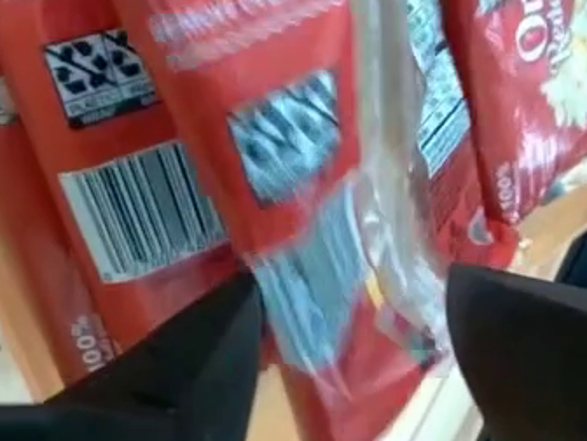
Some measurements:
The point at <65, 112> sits 102 mm from the camera.
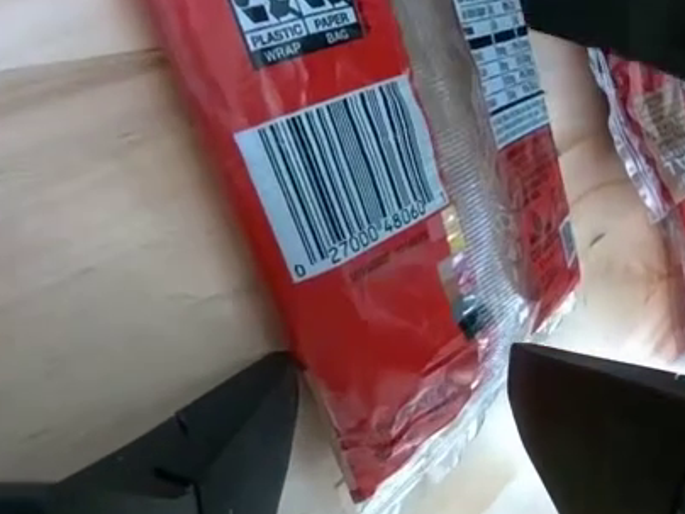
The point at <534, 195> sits 131 mm from the camera.
